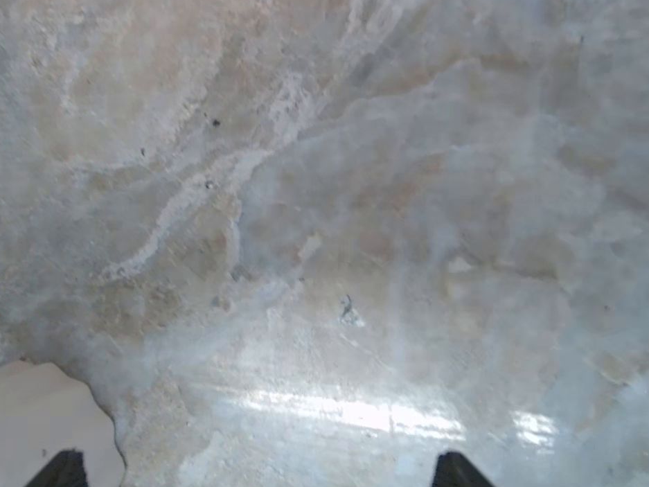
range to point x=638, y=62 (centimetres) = 18.2
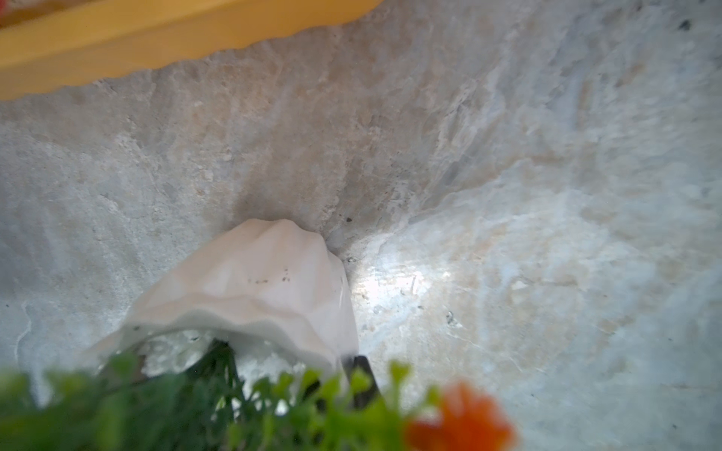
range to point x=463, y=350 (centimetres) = 16.9
